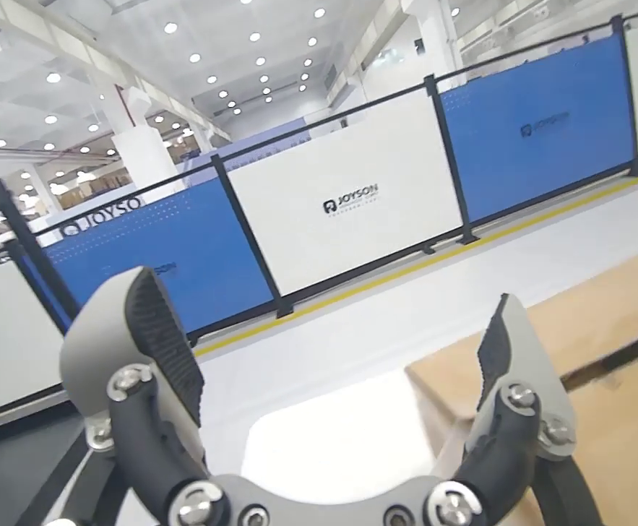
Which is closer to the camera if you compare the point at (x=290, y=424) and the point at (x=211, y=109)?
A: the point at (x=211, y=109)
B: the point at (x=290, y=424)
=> B: the point at (x=290, y=424)
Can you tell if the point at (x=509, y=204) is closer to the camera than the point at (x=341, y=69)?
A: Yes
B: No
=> A: Yes
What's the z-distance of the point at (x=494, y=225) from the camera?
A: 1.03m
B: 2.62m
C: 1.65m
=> B: 2.62m
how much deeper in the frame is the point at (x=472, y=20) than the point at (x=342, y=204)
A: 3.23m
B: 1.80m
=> A: 3.23m
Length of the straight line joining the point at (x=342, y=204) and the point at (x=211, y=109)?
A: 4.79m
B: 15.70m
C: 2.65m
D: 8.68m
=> A: 4.79m
